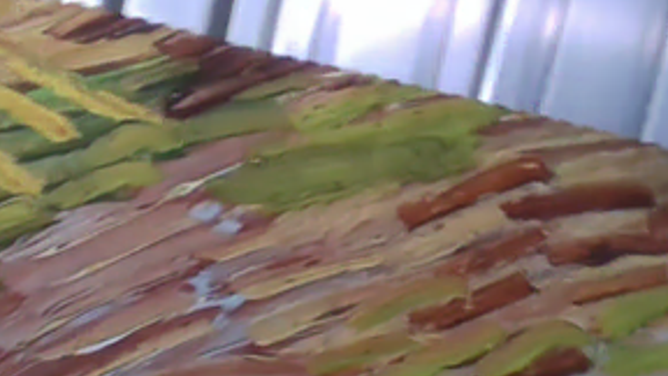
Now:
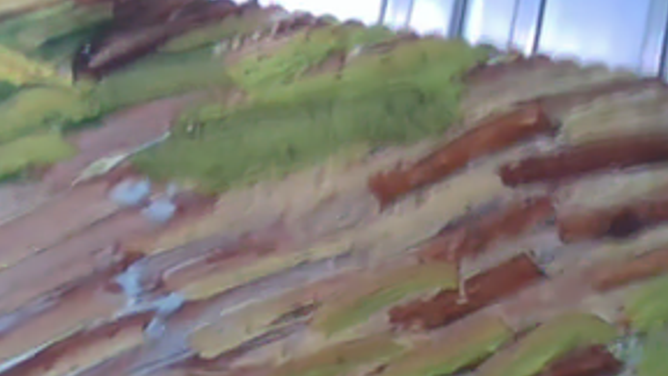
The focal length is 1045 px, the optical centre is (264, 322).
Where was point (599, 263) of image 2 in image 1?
[579, 282]
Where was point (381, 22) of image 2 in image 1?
[415, 83]
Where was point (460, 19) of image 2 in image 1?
[478, 85]
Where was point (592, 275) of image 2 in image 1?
[573, 291]
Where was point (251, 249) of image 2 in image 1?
[300, 260]
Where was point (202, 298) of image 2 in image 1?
[260, 298]
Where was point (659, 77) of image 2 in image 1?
[636, 139]
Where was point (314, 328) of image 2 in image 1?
[348, 325]
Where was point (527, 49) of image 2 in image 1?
[532, 111]
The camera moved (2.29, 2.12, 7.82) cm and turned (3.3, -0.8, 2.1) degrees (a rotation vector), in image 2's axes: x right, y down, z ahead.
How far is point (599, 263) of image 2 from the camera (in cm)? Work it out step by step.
Same point in image 1: (579, 282)
Lens distortion: small
Corrected for the turn = (579, 282) rotated by (-3.3, 0.8, -2.1) degrees = (594, 330)
Parallax in y = 330 − 263 = 67 px
Pixels from centre = 330 − 322 = 8 px
Depth = (focal length × move down − pixels from centre × move ahead) ÷ parallax = (1045 × 2.12 − 8 × 7.82) ÷ 67 = (2215.4 − 62.56) ÷ 67 = 2152.84 ÷ 67 = 32.1 cm
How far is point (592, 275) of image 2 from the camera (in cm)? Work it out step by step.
Same point in image 1: (573, 291)
Lens distortion: small
Corrected for the turn = (573, 291) rotated by (-3.3, 0.8, -2.1) degrees = (589, 340)
Parallax in y = 340 − 275 = 65 px
Pixels from centre = 340 − 322 = 18 px
Depth = (focal length × move down − pixels from centre × move ahead) ÷ parallax = (1045 × 2.12 − 18 × 7.82) ÷ 65 = (2215.4 − 140.76) ÷ 65 = 2074.64 ÷ 65 = 31.9 cm
